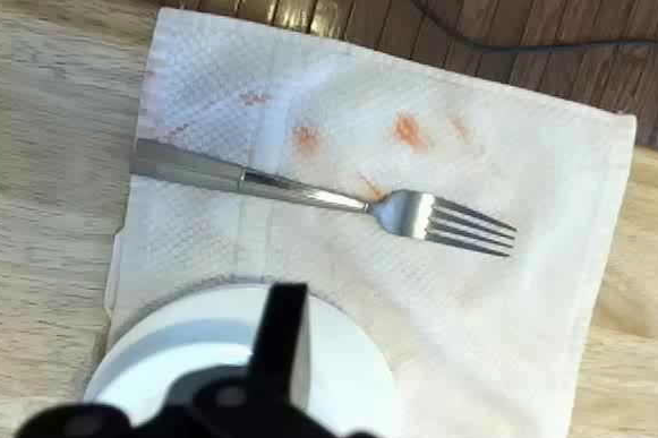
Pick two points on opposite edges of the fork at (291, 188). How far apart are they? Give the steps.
Real size ≈ 21.0 cm
Edges: (134, 155), (514, 235)
Size in the image = √((514 − 134)² + (235 − 155)²) = 388 px
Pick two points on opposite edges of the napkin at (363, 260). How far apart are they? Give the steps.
Real size ≈ 27.5 cm
Edges: (127, 200), (591, 318)
Size in the image = √((591 − 127)² + (318 − 200)²) = 479 px
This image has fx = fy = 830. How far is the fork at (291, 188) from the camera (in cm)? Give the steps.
Distance = focal length × real size ÷ size in the image = 830 × 21.0 ÷ 388 = 44.9 cm
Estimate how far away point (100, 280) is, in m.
0.439
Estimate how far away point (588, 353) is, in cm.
51.3
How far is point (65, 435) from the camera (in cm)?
10.4
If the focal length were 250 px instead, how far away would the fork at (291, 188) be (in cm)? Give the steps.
Distance = focal length × real size ÷ size in the image = 250 × 21.0 ÷ 388 = 13.5 cm
